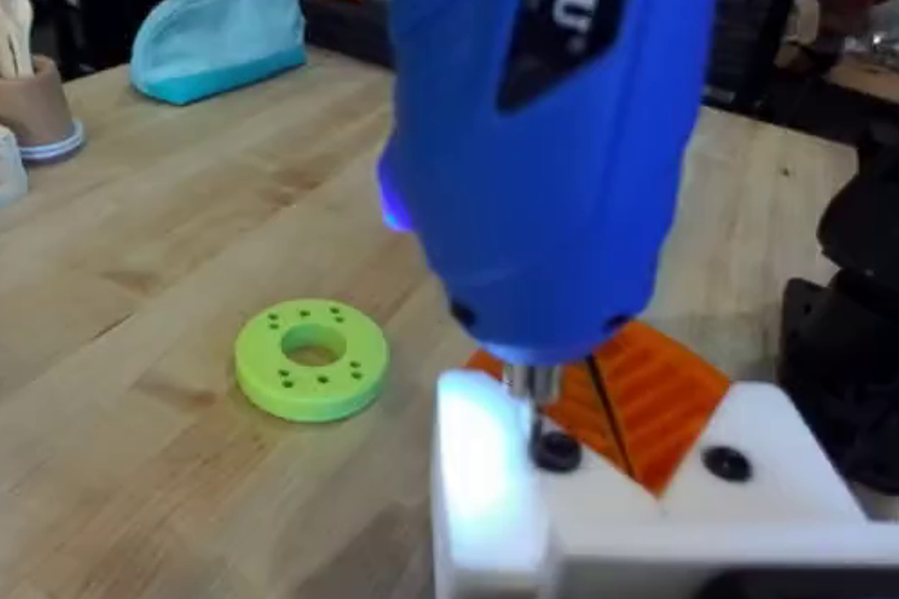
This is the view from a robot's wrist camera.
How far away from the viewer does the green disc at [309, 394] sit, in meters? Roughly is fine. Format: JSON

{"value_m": 0.35}

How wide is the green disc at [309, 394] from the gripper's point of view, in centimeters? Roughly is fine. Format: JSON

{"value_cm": 9}

